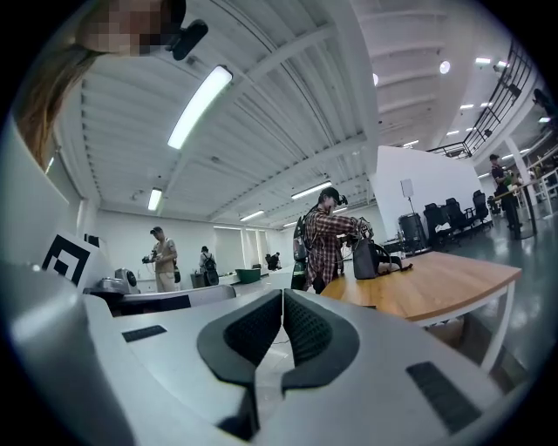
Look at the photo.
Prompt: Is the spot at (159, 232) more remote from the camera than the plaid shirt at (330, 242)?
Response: Yes

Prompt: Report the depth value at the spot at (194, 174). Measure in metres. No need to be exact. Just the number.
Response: 2.51

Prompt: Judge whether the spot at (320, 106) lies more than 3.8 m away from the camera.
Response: No

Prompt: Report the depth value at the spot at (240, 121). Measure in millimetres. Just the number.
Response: 1659

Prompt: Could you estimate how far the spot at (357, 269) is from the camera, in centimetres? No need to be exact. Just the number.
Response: 89

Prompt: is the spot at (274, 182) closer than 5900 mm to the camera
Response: Yes

